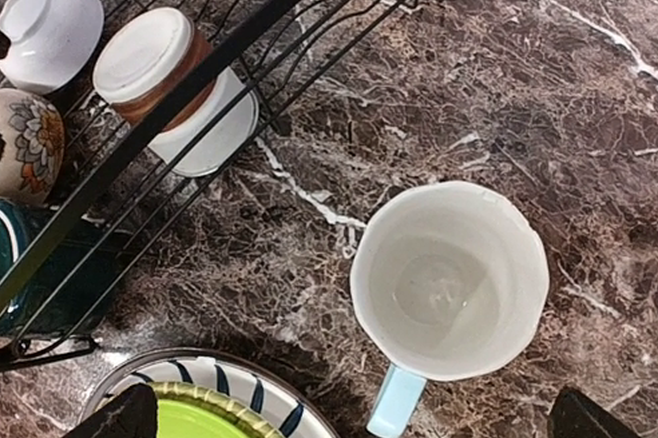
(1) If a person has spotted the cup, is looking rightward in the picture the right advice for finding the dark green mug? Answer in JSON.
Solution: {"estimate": "no"}
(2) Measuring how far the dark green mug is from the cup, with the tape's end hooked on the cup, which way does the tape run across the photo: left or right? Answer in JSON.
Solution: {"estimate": "left"}
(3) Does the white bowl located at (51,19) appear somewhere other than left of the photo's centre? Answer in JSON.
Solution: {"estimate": "no"}
